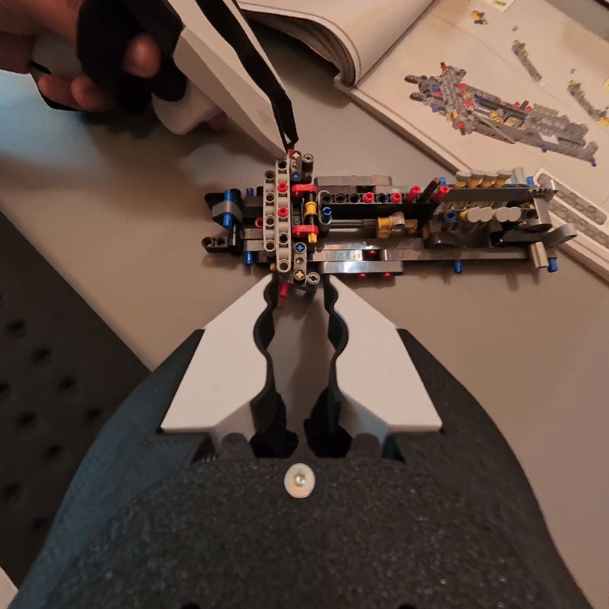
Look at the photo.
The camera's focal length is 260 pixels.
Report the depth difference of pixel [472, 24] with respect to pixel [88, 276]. Roughly 5.0 centimetres farther from the camera.
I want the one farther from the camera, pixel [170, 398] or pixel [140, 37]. It would be pixel [140, 37].
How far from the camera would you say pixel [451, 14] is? Roughly 21.5 centimetres from the viewpoint.
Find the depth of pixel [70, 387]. It's about 13.2 centimetres away.
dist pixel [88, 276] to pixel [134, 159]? I get 8.9 centimetres.
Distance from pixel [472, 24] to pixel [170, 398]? roughly 34.7 centimetres
